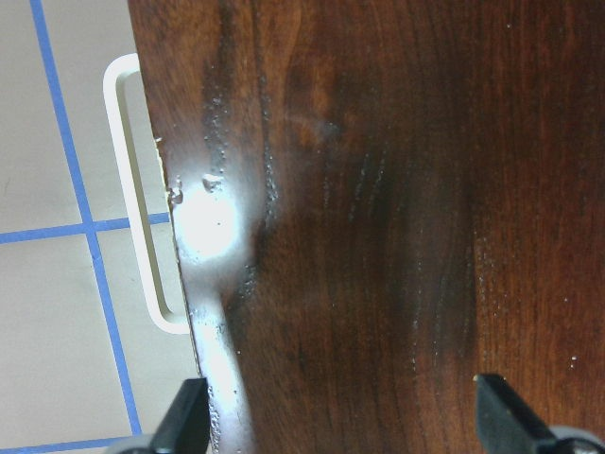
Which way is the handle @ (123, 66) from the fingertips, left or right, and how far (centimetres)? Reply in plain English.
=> The TCP must translate sideways to align with the handle @ (123, 66), by 11.4 cm left.
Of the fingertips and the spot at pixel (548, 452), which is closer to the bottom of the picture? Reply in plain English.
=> The spot at pixel (548, 452) is nearer the bottom of the picture than the fingertips.
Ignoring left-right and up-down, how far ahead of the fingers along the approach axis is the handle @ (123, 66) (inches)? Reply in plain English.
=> The gripper's remaining advance to be level with the handle @ (123, 66) is 3.8 in.
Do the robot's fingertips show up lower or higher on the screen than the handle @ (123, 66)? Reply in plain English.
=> The robot's fingertips are lower in the image.
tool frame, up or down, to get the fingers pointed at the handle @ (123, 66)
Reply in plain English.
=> In the gripper's frame, the vertical direction toward the handle @ (123, 66) is up.
